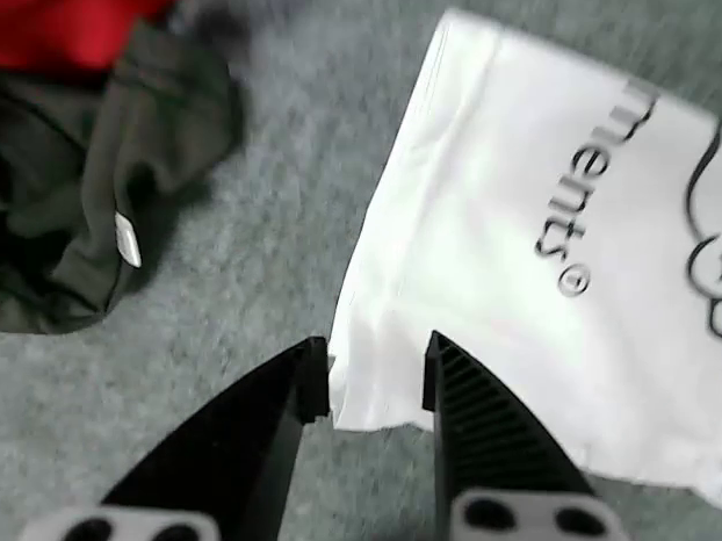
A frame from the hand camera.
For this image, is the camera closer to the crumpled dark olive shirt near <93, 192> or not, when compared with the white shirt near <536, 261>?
yes

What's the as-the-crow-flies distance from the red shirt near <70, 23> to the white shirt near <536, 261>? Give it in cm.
It comes to 16.9 centimetres.

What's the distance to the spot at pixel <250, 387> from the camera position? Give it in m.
Depth: 0.111 metres.

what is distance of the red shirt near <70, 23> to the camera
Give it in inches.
5.7 inches or so.

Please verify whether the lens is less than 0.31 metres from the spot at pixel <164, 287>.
yes

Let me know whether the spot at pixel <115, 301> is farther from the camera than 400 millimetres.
no

